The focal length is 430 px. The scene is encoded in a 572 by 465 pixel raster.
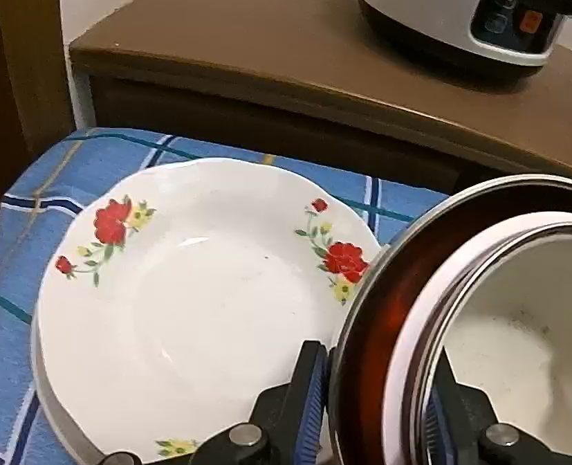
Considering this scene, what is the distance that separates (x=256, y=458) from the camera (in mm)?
71

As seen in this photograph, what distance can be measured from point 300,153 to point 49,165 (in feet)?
0.68

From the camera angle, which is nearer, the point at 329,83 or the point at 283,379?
the point at 283,379

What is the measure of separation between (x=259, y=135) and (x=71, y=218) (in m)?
0.17

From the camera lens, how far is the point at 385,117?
0.30 m

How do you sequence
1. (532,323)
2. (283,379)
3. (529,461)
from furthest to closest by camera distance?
1. (283,379)
2. (532,323)
3. (529,461)

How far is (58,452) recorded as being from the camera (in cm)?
16.0

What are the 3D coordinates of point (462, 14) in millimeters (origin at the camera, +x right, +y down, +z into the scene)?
(135, -179, 288)

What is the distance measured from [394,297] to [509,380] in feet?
0.23

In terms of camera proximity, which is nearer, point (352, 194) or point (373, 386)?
point (373, 386)

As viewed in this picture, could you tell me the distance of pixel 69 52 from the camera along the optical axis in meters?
0.32

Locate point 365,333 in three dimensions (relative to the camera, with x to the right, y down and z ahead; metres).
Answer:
(0.018, 0.024, 0.095)

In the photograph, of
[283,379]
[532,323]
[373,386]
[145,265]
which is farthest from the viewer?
[145,265]

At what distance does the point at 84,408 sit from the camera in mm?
149

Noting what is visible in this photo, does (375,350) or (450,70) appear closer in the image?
(375,350)

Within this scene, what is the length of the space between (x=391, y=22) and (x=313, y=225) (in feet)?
0.72

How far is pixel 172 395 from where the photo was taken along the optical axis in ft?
0.61

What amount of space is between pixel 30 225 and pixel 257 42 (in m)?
0.23

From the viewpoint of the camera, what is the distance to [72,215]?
0.25 meters

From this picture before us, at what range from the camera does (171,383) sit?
0.19 m

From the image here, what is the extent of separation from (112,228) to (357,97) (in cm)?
19.6

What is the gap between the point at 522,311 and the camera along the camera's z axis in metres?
0.13

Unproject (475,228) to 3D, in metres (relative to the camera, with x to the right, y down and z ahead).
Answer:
(0.051, -0.001, 0.106)
